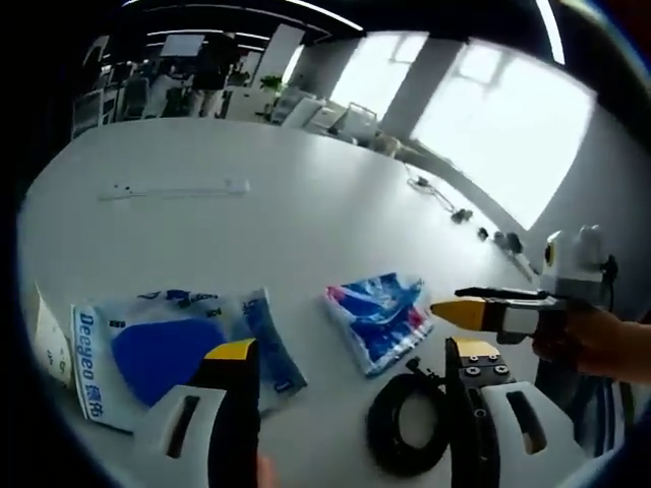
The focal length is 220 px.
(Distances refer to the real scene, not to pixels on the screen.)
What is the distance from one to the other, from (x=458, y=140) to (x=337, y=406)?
2470 mm

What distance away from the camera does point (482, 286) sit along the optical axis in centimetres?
44.5

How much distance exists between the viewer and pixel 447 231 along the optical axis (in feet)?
2.004

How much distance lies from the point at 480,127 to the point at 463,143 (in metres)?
0.284

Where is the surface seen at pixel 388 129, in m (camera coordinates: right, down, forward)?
(0.550, -1.605, 2.500)

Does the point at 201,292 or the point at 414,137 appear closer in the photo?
the point at 201,292

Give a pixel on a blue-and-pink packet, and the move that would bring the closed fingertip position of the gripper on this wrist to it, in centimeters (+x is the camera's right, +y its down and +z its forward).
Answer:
[378,317], offset (3.6, 1.9, 9.2)

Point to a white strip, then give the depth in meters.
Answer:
[173, 189], 0.255 meters

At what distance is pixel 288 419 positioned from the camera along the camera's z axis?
5.04 inches

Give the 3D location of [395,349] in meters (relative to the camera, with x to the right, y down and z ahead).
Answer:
(0.054, 0.110, 0.219)

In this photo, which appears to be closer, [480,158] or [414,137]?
[480,158]

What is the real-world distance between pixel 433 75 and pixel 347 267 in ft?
9.375

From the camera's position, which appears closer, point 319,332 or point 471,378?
point 471,378

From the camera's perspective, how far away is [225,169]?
0.359m

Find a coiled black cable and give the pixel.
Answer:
(407, 423)

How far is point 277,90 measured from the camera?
2.332 meters

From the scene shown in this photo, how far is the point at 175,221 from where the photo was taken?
0.218 meters

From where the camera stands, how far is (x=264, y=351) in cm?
14.9

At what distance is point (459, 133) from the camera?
1.839m

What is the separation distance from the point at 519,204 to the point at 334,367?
2131 mm

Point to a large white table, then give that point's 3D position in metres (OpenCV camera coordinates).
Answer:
(305, 203), at (-0.074, -0.085, 0.379)
